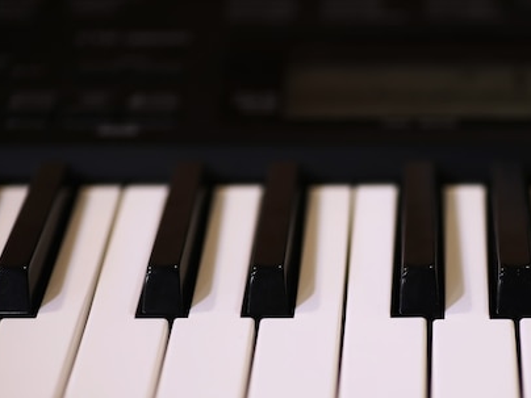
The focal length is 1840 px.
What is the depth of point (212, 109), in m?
0.599
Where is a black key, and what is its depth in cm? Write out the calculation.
Pixel: (176, 246)
Opposite edges: (161, 317), (196, 163)
Apparent size = sqrt((196 - 161)^2 + (317 - 163)^2) = 158 px
Real size ≈ 4.7 cm
Depth = focal length * real size / apparent size = 1840 * 4.7 / 158 = 54.7 cm
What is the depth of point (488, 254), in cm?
55.4
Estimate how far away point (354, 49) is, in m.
0.616
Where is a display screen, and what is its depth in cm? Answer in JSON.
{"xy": [429, 91], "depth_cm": 60.5}
